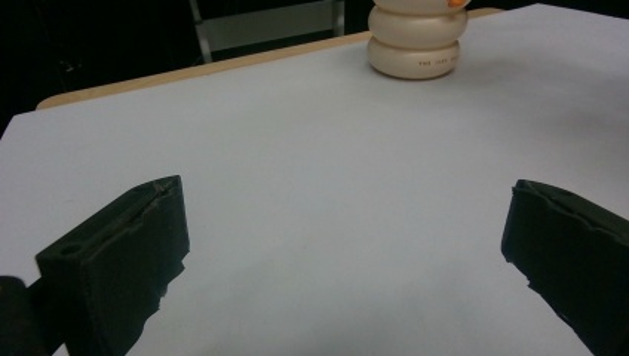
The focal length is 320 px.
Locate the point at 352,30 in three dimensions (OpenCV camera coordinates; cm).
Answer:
(22.2, -83.1, 180.7)

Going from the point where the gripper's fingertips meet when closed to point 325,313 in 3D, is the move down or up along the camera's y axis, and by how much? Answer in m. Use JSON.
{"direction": "down", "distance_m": 0.057}

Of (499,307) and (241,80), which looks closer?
(499,307)

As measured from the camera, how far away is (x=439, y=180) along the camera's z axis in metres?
0.220

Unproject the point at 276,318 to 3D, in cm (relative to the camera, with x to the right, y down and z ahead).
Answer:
(-1.7, 6.6, 15.0)

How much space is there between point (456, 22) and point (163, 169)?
0.298m

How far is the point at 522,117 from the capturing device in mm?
278

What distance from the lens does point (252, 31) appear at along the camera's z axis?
166.1cm

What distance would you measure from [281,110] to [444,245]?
195 mm

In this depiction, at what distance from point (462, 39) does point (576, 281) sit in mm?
456

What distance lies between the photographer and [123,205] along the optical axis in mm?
73

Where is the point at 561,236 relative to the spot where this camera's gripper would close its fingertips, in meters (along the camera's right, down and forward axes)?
(0.045, 0.007, -0.041)

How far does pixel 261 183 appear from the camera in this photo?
227mm

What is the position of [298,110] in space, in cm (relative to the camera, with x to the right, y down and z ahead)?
(-1.3, -6.4, 30.6)

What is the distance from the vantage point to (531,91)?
0.315 m

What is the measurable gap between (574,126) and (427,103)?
119mm

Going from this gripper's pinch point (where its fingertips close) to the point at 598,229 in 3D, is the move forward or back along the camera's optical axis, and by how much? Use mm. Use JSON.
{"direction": "back", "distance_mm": 48}

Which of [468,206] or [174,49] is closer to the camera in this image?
[468,206]

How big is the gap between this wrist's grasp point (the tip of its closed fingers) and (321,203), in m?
0.096

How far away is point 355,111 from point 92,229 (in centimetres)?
25.8

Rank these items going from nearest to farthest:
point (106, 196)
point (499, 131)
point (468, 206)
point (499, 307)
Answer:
1. point (499, 307)
2. point (468, 206)
3. point (106, 196)
4. point (499, 131)

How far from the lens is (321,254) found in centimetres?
17.8

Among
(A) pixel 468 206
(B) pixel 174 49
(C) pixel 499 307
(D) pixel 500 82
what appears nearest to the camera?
(C) pixel 499 307

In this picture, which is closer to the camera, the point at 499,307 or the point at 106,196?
the point at 499,307

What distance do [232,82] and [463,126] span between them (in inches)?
9.75

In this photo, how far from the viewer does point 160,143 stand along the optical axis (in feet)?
0.894

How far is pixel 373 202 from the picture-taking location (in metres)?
0.207
